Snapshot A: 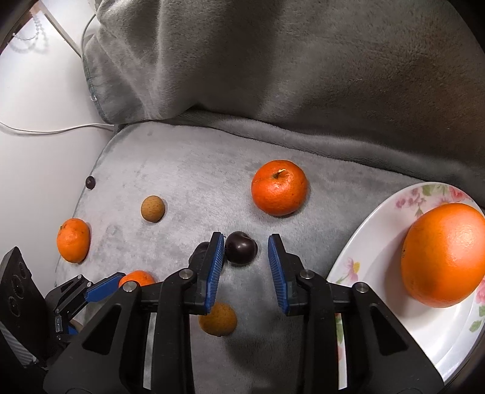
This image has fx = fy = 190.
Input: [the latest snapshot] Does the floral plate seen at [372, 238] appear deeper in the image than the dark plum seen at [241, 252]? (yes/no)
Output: No
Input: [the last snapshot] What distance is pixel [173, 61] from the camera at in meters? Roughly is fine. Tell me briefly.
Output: The camera's distance to pixel [173, 61] comes out to 0.12 m.
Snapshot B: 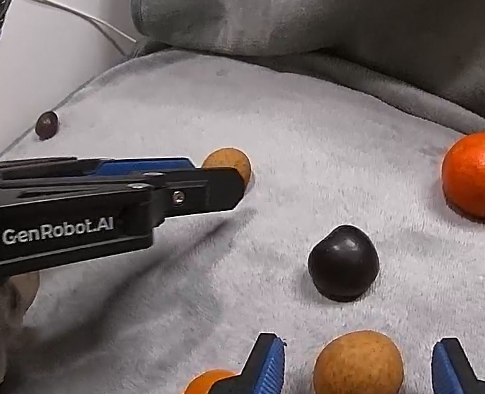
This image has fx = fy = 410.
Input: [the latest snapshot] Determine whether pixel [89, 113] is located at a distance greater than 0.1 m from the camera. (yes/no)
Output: Yes
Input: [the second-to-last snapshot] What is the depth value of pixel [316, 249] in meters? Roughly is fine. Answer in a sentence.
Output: The estimated depth of pixel [316, 249] from the camera is 0.12 m.
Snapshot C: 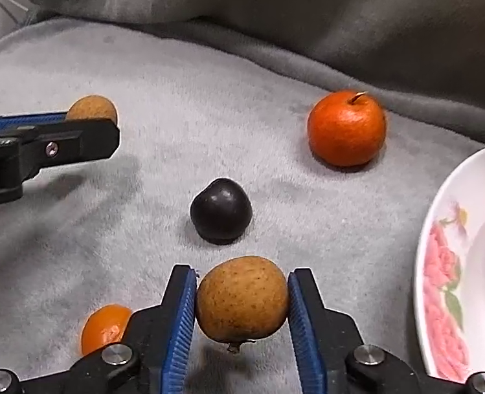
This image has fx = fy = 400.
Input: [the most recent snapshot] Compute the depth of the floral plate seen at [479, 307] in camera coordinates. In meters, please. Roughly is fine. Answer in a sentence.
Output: The z-distance from the camera to the floral plate seen at [479, 307] is 0.14 m.
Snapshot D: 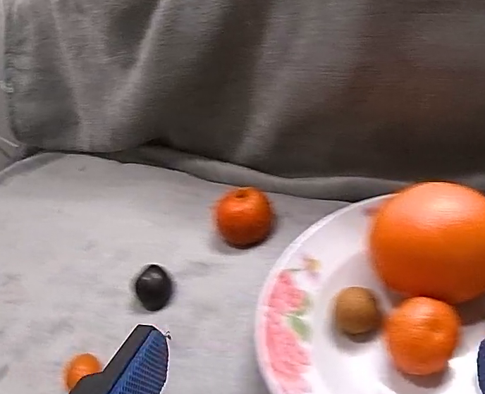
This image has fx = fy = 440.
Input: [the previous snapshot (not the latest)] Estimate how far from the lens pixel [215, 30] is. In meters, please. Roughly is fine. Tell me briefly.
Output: The camera depth at pixel [215, 30] is 0.28 m.
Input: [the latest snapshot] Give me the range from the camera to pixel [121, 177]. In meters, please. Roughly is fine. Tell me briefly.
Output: Pixel [121, 177] sits 0.41 m from the camera.
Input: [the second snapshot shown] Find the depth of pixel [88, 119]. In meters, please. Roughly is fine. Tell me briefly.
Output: In camera coordinates, pixel [88, 119] has a depth of 0.33 m.
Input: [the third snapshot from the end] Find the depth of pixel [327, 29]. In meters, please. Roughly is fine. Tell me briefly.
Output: Measured from the camera, pixel [327, 29] is 0.25 m away.
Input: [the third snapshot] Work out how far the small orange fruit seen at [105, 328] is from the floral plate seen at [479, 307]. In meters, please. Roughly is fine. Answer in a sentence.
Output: The Euclidean distance from the small orange fruit seen at [105, 328] to the floral plate seen at [479, 307] measures 0.15 m.
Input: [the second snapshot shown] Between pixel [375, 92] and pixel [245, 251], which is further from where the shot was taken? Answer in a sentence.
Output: In terms of distance to the camera, between pixel [245, 251] and pixel [375, 92] the larger belongs to pixel [375, 92].
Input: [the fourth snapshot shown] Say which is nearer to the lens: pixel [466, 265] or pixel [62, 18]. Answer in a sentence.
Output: Comparing how far pixel [466, 265] and pixel [62, 18] are from the camera, the nearer is pixel [466, 265].
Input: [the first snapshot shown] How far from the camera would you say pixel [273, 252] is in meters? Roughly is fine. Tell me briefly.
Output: From the lens, pixel [273, 252] is about 0.10 m away.
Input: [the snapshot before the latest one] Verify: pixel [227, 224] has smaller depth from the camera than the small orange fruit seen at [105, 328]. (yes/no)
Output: No
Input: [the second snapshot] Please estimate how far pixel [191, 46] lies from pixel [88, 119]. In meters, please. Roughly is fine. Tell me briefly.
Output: The estimated distance from pixel [88, 119] to pixel [191, 46] is 0.11 m.
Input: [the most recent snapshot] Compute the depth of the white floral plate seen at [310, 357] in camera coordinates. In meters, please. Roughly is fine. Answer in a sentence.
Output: Along the camera's viewing axis, the white floral plate seen at [310, 357] is 0.20 m out.
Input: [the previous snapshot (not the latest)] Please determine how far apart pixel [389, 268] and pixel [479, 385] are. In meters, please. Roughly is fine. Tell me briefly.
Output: The 3D distance between pixel [389, 268] and pixel [479, 385] comes to 0.10 m.
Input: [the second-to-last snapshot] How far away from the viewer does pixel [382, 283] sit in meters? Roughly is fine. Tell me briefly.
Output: The camera sees pixel [382, 283] at a depth of 0.16 m.
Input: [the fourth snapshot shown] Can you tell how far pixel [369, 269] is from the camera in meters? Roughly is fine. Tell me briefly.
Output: Pixel [369, 269] sits 0.24 m from the camera.
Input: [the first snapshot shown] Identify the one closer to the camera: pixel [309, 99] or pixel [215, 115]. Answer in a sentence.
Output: Comparing pixel [309, 99] with pixel [215, 115], the nearer to the camera is pixel [309, 99].
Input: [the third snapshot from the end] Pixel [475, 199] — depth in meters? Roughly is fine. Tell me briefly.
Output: In camera coordinates, pixel [475, 199] has a depth of 0.15 m.
